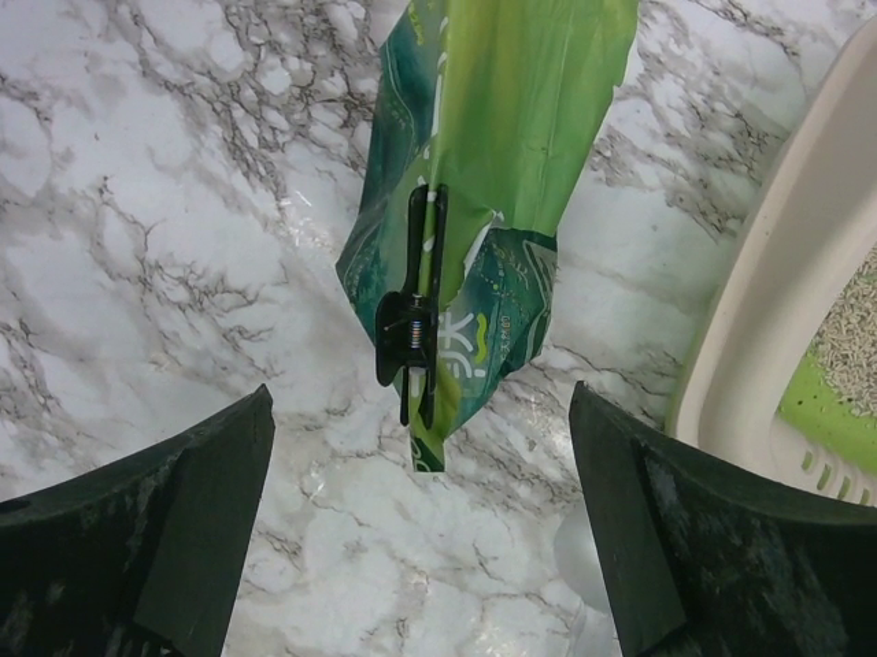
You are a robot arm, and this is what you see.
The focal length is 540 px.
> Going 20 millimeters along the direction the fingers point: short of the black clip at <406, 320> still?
Yes.
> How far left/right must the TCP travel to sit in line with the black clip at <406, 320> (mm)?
Approximately 6 millimeters left.
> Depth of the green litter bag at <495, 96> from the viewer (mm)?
Maybe 215 millimeters.
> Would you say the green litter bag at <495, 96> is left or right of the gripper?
Right, that's it.
